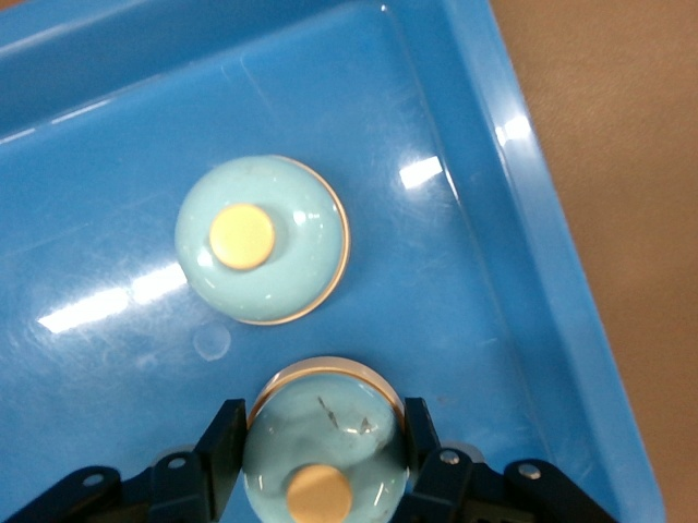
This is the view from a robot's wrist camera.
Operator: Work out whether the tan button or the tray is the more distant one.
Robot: the tray
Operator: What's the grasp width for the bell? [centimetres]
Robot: 6.0 cm
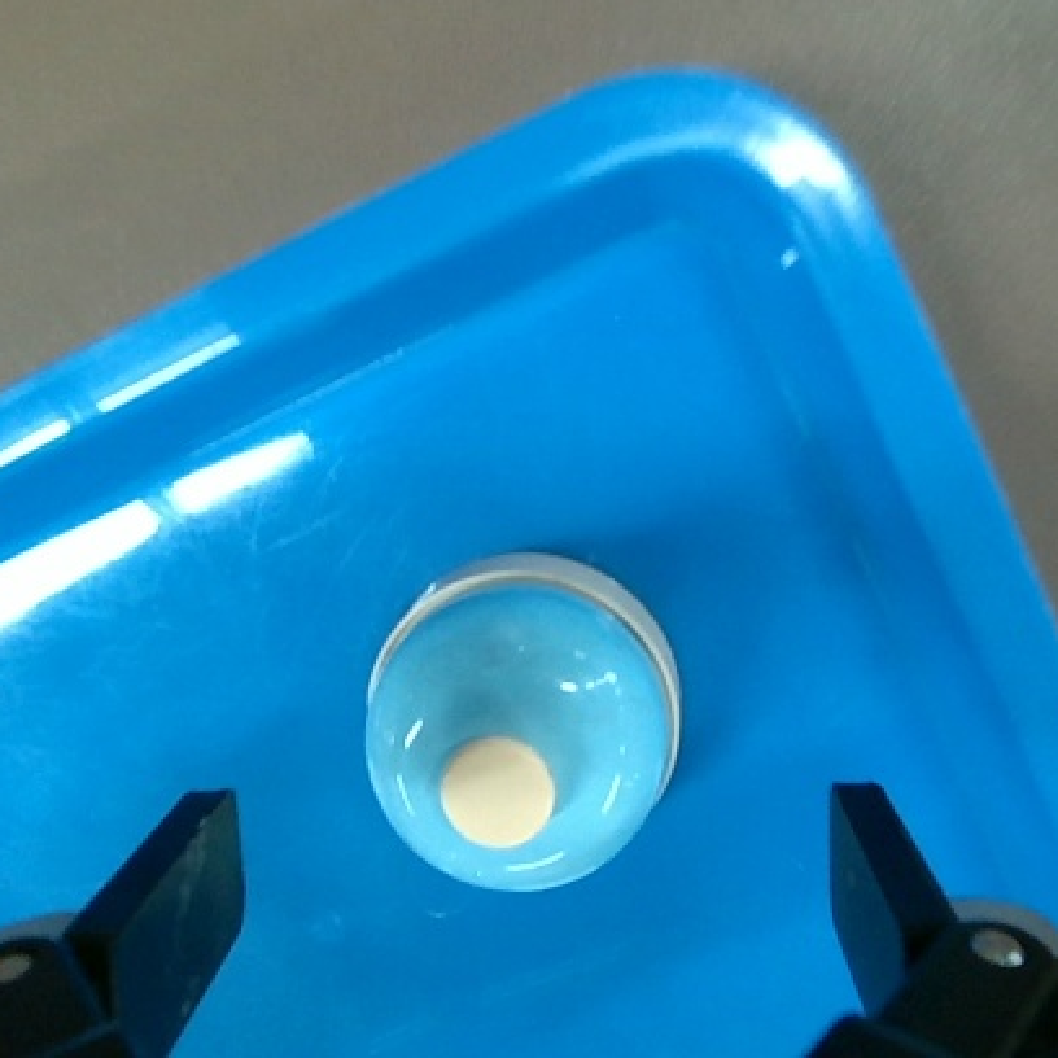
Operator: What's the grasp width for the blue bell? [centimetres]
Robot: 5.9 cm
